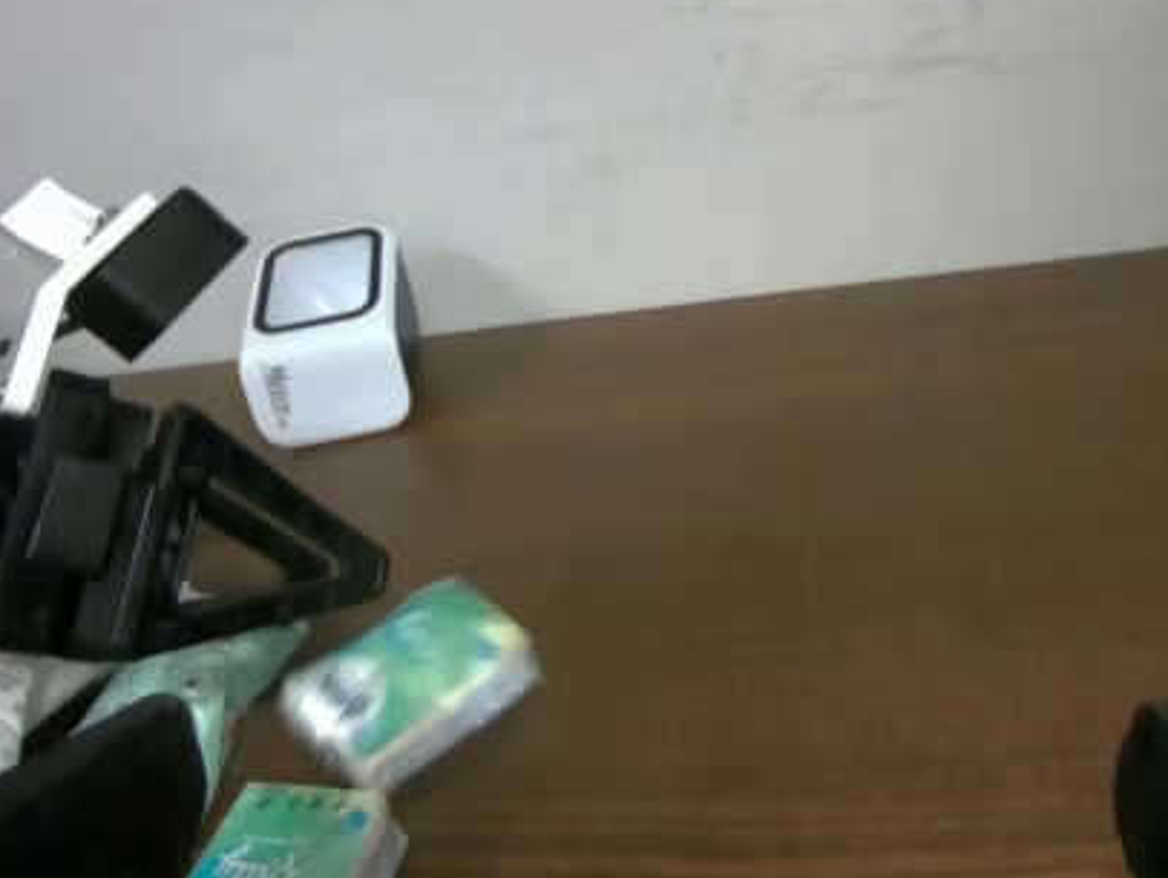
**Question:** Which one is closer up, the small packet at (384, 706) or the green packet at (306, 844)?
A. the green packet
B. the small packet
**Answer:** A

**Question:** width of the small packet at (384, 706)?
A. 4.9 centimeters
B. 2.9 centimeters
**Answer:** A

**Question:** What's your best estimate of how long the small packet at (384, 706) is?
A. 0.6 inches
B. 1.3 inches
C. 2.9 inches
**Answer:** C

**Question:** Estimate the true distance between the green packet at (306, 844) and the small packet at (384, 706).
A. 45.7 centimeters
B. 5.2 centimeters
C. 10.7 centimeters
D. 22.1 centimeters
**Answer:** B

